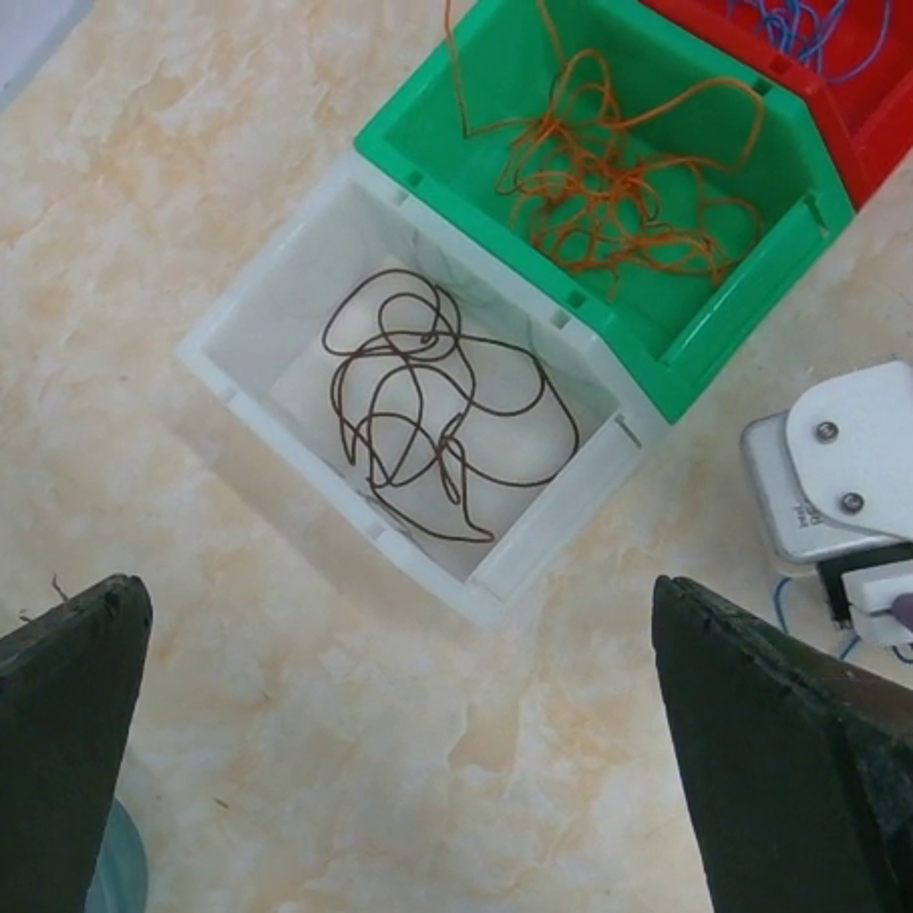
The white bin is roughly 4.6 inches across.
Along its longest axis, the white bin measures 7.2 inches.
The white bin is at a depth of 16.1 inches.
